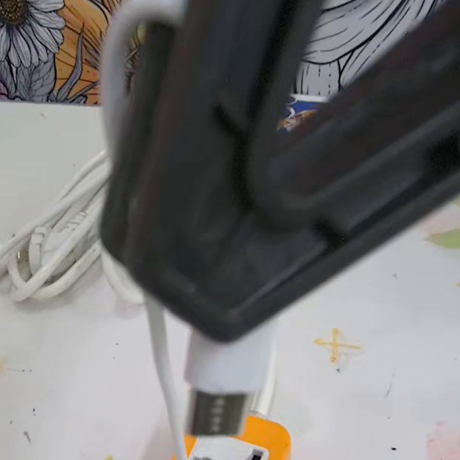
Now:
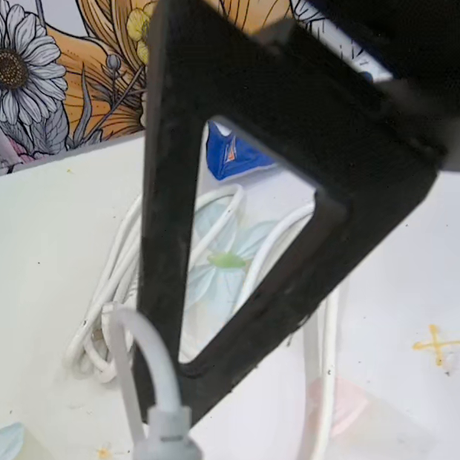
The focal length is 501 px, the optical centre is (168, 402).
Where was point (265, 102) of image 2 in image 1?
moved
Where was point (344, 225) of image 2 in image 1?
moved
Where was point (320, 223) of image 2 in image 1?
moved
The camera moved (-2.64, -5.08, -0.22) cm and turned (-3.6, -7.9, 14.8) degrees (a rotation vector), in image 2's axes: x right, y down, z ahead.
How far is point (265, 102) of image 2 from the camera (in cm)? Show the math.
In image 1: it moved, so can't triangulate
Depth by eye ≈ 9.6 cm
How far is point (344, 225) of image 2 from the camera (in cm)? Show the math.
In image 1: it moved, so can't triangulate
Depth by eye ≈ 10.8 cm
